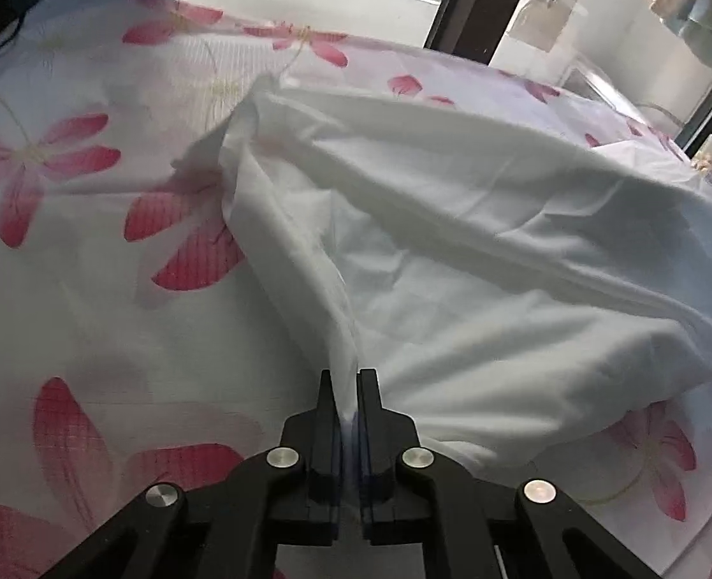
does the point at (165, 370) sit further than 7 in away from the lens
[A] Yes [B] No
B

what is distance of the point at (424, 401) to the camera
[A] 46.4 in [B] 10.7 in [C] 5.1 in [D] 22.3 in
C

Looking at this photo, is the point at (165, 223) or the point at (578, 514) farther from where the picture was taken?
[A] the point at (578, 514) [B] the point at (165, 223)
B

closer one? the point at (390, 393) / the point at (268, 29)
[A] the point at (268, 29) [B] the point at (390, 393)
B

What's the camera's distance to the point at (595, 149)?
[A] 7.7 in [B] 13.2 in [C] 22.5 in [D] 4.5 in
B

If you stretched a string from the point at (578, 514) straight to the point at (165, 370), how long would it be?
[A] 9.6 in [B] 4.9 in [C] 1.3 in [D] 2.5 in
B

